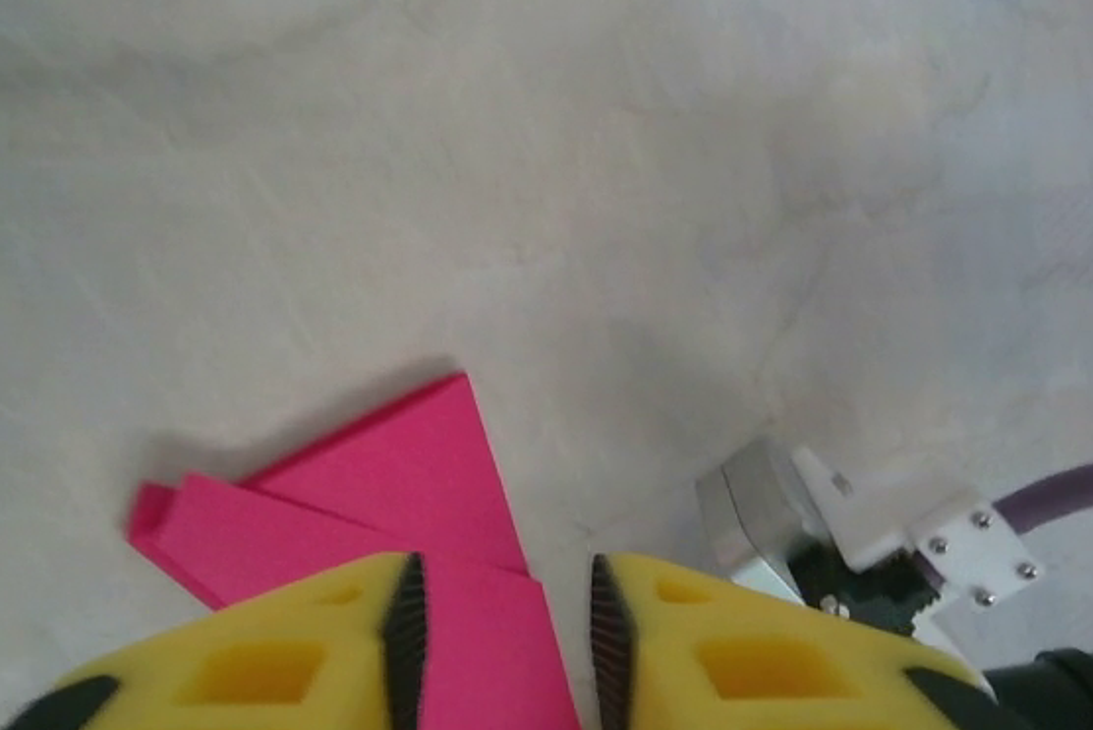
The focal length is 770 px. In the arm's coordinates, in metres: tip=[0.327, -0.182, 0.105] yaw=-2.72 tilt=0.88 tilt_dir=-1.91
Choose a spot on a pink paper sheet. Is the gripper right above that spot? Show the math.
Pink paper sheet: at (500, 711)
Spot straight below the gripper: (245, 520)
Gap right in the image ≈ 0.071 m
Gap up in the image ≈ -0.055 m
Image right, in the arm's axes = (cos(yaw), sin(yaw)) = (cos(-2.72), sin(-2.72)) = (-0.912, -0.409)
Image up, in the arm's axes = (-sin(yaw), cos(yaw)) = (0.409, -0.912)
Move = gap right × image right + gap up × image up = 0.071 × (-0.912, -0.409) + (-0.055) × (0.409, -0.912) = (-0.087, 0.021) m
Target = tip + move = (0.327, -0.182) + (-0.087, 0.021) = (0.240, -0.161) m
Length of the move = √((-0.087)² + 0.021²) = 0.089 m
Lined up (within 0.02 m)? 0.089 ≥ 0.02, so no
